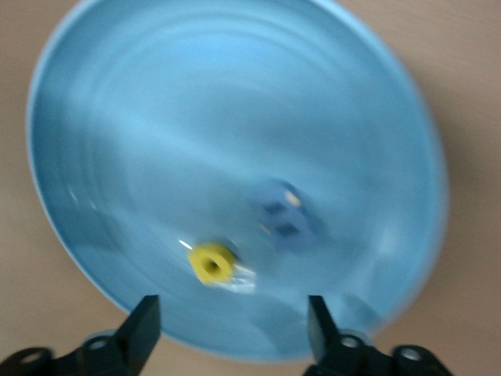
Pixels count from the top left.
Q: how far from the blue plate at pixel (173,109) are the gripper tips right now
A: about 10.7 cm
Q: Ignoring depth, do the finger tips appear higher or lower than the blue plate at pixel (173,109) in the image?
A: lower
